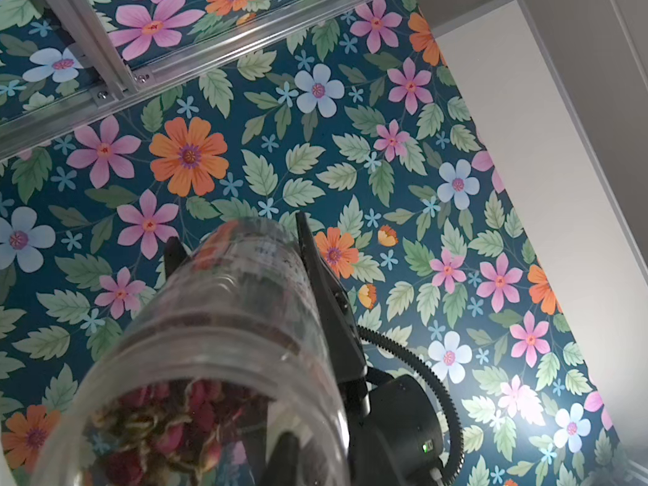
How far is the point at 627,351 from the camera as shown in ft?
2.930

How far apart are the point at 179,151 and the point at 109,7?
0.223m

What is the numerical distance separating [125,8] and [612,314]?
1.025 m

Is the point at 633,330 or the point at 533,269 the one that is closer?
the point at 533,269

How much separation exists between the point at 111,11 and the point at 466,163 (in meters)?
0.601

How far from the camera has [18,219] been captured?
0.587 metres

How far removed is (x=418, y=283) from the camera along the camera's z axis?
744 millimetres

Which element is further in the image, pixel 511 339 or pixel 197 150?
pixel 511 339

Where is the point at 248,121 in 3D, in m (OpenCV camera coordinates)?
(-0.122, -0.183, 0.660)

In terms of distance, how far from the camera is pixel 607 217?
88.5 centimetres

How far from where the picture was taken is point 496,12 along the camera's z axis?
0.821 m

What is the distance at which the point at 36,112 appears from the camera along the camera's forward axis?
56.7 cm

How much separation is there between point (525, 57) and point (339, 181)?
50.0 centimetres

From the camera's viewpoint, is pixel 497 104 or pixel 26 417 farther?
pixel 497 104

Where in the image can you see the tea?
(161, 439)

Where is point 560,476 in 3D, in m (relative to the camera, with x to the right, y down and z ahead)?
(0.466, 0.428, 0.826)

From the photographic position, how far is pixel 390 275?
73.0cm

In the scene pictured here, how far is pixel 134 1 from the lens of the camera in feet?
1.478
